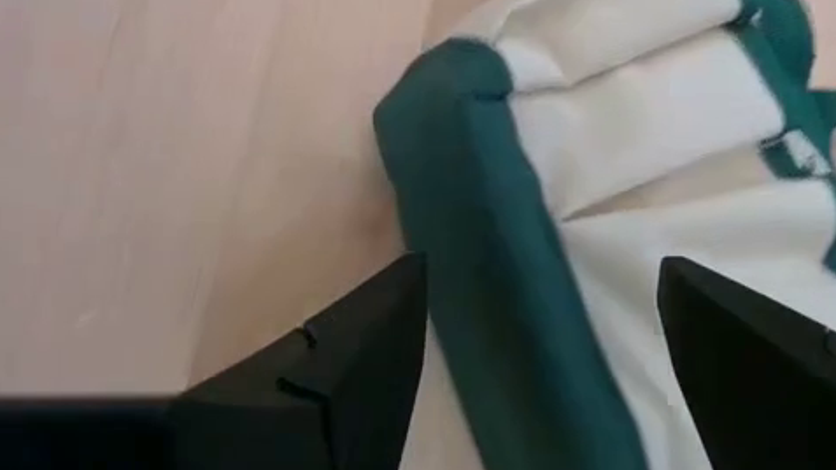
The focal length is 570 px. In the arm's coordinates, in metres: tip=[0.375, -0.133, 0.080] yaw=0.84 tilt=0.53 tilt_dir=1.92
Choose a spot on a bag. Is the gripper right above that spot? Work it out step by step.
Bag: pixel (607, 128)
Spot straight below the gripper: (509, 276)
Gap right in the picture ≈ 0.025 m
Gap up in the picture ≈ 0.037 m
Picture right, in the arm's axes = (cos(yaw), sin(yaw)) = (cos(0.84), sin(0.84)) = (0.667, 0.745)
Picture up, in the arm's axes = (-sin(yaw), cos(yaw)) = (-0.745, 0.667)
Move = gap right × picture right + gap up × picture up = 0.025 × (0.667, 0.745) + 0.037 × (-0.745, 0.667) = (-0.011, 0.043) m
New position = tip + move = (0.375, -0.133) + (-0.011, 0.043) = (0.364, -0.090) m
Distance to move = √((-0.011)² + 0.043²) = 0.044 m
Lined up (within 0.02 m)? 0.044 ≥ 0.02, so no
